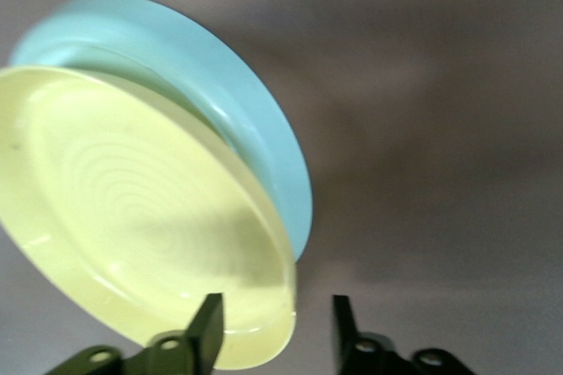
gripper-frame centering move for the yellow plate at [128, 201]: Left: 0.081 meters, up: 0.046 meters.
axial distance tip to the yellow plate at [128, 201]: 0.032 meters.
